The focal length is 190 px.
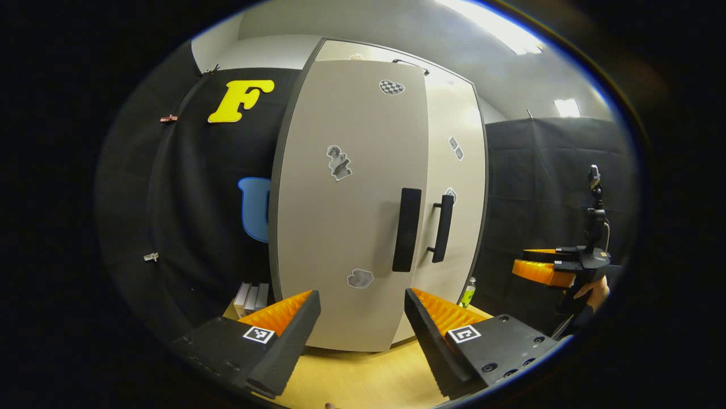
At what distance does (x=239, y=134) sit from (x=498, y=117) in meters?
2.520

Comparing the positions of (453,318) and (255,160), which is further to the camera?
(255,160)

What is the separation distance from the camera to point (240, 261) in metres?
0.741

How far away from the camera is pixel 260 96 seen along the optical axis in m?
0.683

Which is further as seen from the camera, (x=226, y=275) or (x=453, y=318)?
(x=226, y=275)

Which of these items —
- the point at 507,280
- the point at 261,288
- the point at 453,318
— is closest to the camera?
the point at 453,318

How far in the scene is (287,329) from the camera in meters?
0.076

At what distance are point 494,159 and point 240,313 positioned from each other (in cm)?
166.2

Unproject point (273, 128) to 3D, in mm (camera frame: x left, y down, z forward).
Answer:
(444, -450, 754)

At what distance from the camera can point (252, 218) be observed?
0.770 m

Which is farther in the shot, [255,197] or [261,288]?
[255,197]

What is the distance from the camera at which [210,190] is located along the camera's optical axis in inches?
25.09

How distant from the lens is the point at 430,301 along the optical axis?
0.366ft

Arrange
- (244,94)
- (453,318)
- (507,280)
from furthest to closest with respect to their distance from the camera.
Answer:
(507,280) > (244,94) > (453,318)

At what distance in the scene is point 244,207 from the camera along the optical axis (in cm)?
74.4

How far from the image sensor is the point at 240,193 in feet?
2.375

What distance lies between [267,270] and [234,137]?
0.788 meters

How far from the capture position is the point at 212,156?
0.618m

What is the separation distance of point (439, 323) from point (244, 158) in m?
0.940

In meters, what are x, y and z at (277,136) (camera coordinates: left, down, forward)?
(0.423, -0.401, 0.769)

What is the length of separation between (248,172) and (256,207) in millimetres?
198

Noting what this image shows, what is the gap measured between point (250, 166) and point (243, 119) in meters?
0.296

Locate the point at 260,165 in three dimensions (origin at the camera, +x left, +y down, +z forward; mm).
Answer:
(488, -230, 755)
